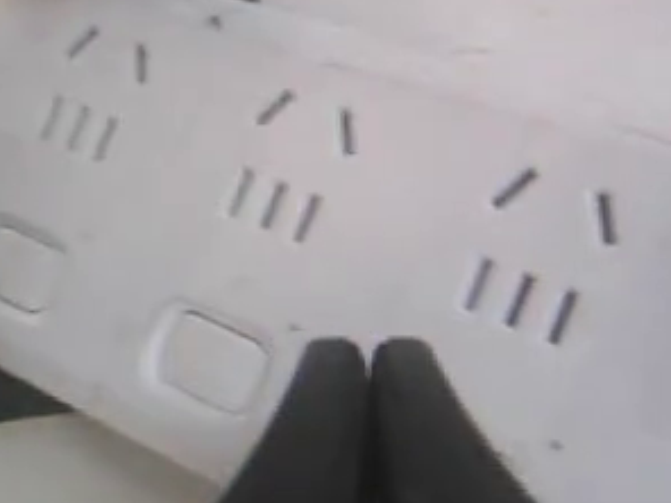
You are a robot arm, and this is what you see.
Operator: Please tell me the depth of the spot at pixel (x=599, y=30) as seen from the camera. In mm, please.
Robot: 187 millimeters
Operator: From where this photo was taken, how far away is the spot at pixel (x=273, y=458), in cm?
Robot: 9.9 centimeters
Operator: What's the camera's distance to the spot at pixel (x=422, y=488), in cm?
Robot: 9.3 centimeters
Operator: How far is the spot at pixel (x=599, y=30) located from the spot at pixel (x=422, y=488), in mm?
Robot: 116 millimeters
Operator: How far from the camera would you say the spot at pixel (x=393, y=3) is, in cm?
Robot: 20.5 centimeters
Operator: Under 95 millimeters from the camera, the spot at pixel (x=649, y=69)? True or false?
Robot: false
